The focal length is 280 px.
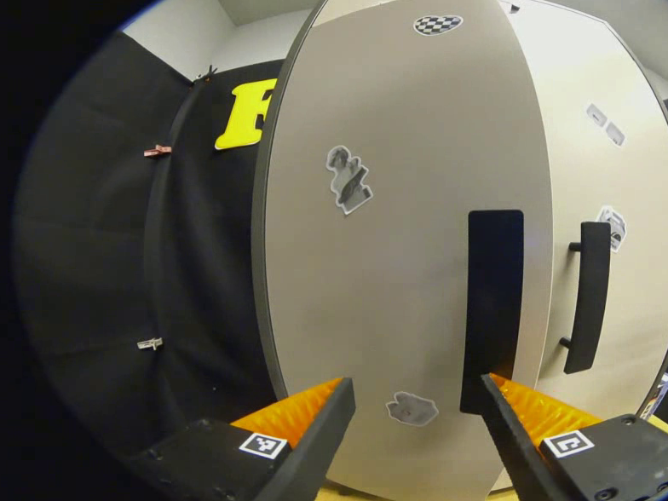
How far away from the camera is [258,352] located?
817 mm

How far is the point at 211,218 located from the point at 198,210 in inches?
2.63

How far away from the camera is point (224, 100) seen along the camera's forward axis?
32.30 inches

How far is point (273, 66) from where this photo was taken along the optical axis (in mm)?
811

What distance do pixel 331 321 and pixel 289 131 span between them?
0.208m

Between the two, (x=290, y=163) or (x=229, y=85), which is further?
(x=229, y=85)

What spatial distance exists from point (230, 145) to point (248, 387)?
91.4cm

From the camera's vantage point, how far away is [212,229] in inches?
32.23

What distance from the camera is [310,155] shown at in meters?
0.233

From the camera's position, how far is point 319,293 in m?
0.229

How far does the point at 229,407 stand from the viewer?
0.830 metres

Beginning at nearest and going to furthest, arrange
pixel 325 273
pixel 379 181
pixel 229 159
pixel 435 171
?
1. pixel 435 171
2. pixel 379 181
3. pixel 325 273
4. pixel 229 159

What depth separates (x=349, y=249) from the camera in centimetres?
21.0

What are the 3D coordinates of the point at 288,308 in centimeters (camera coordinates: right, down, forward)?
(-4.5, 6.1, 25.1)

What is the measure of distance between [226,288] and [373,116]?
2.532 ft

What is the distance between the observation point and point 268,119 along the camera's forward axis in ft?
0.908

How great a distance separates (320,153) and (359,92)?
0.072 m

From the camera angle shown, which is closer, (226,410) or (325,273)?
(325,273)

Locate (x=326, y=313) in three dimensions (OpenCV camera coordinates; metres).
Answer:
(-0.008, 0.059, 0.226)

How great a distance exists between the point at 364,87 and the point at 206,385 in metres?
1.087

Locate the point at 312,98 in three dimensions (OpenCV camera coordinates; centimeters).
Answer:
(-3.4, -17.1, 23.7)

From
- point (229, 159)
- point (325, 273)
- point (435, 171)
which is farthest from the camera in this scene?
point (229, 159)

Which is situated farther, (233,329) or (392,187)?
(233,329)
